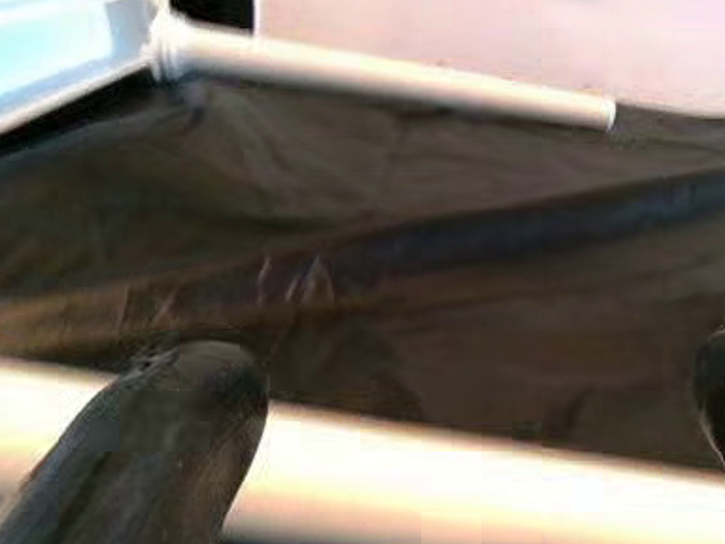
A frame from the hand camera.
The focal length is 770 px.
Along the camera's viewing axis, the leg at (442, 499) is 7.2 inches out.
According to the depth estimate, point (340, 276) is 12.8 inches from the camera.
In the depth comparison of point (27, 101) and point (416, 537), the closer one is point (416, 537).
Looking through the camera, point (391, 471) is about 7.4 inches away.
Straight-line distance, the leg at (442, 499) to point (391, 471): 0.6 inches.
